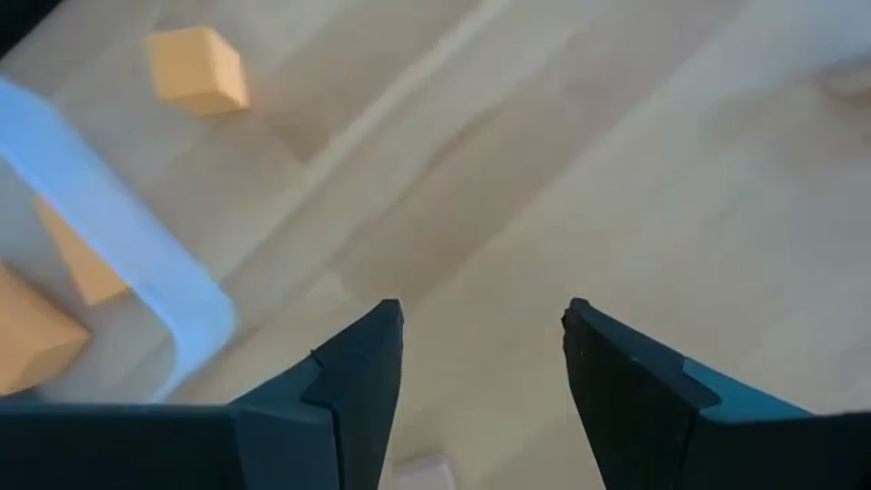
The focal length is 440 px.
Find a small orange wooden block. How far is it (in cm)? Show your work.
Pixel: (198, 75)
Endpoints: (189, 27), (205, 114)
Size in pixels = sqrt((205 - 189)^2 + (114 - 27)^2) = 88 px
Physical size ≈ 4.0 cm
Distance from the camera = focal length * physical size / size in pixels = 440 * 4.0 / 88 = 20.0 cm
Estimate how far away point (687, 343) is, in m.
0.235
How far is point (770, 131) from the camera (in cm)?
23.3
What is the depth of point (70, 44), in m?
0.228
